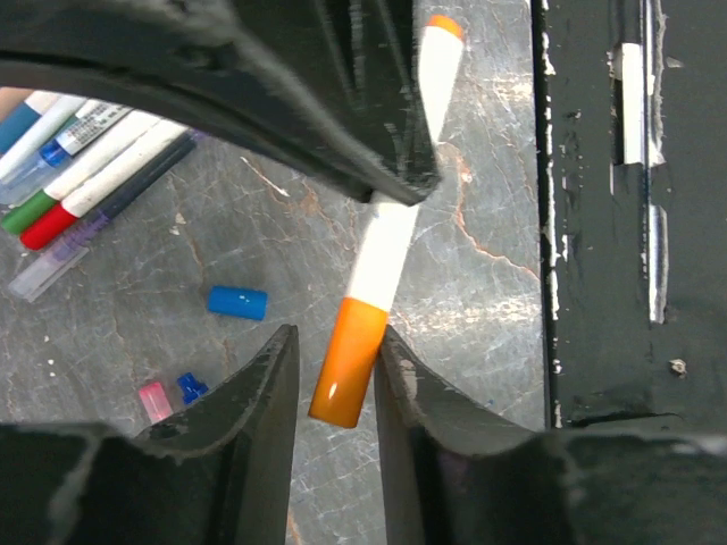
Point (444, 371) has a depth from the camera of 0.299 meters.
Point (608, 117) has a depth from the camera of 0.295 meters.
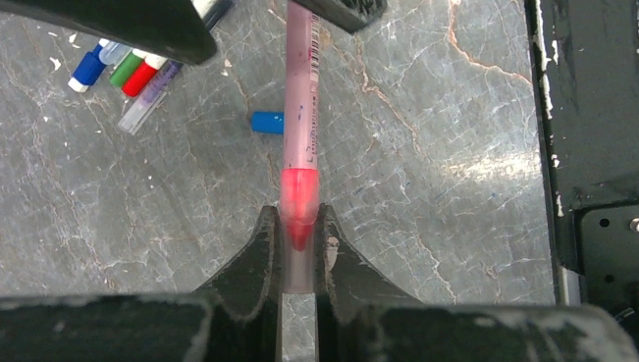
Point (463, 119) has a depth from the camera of 0.296 meters.
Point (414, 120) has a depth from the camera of 0.301 meters.
